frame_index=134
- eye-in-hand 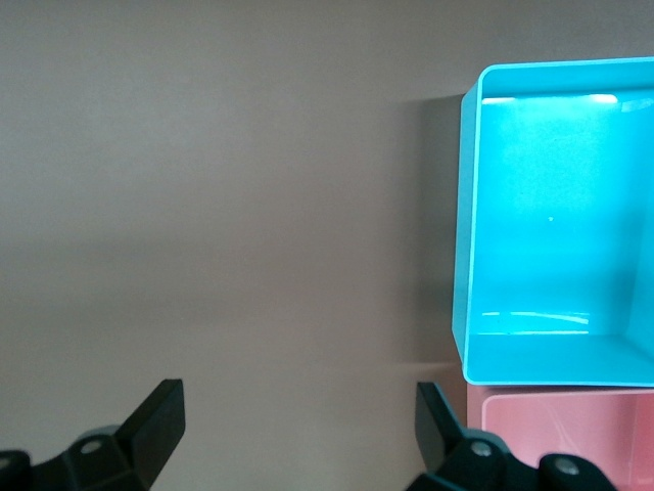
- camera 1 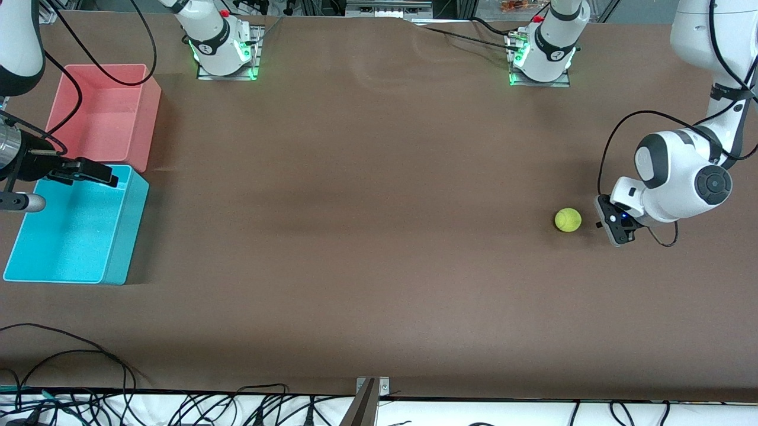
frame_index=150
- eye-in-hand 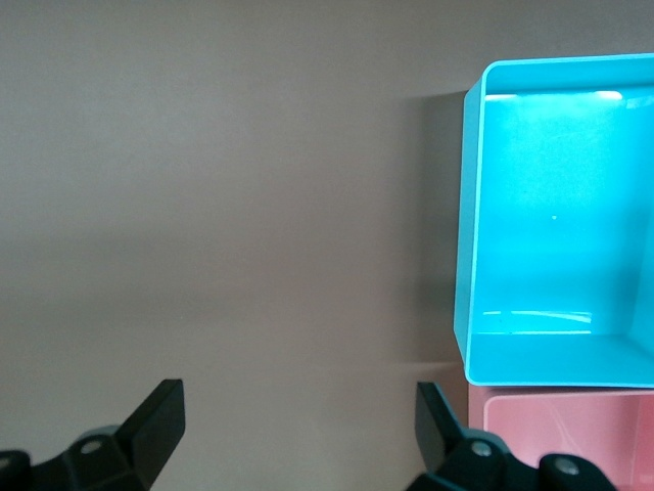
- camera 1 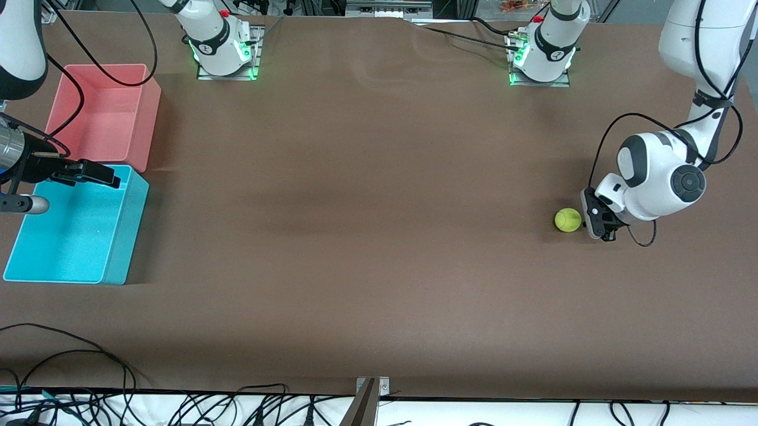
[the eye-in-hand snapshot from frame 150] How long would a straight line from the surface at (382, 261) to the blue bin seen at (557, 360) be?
22.7 cm
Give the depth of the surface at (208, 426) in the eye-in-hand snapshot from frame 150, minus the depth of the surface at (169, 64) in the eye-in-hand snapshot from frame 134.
11.4 cm
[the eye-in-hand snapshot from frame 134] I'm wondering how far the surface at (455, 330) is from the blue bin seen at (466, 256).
11.4 cm
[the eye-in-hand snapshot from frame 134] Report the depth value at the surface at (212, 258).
50.9 cm
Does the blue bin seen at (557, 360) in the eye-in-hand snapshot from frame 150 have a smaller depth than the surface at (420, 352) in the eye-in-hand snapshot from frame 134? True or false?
true
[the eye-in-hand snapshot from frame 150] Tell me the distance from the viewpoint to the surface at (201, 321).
52.7 cm
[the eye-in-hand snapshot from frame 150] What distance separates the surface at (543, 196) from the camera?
46.0 cm
